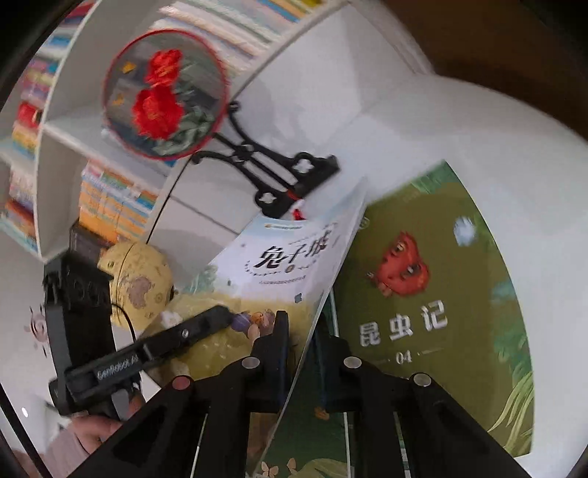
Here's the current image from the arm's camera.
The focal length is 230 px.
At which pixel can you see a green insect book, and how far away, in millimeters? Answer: (430, 300), 129 millimeters
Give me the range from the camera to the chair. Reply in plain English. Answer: I can't tell, because I don't see any chair.
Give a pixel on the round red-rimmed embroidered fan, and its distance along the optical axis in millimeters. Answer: (165, 96), 196 millimeters
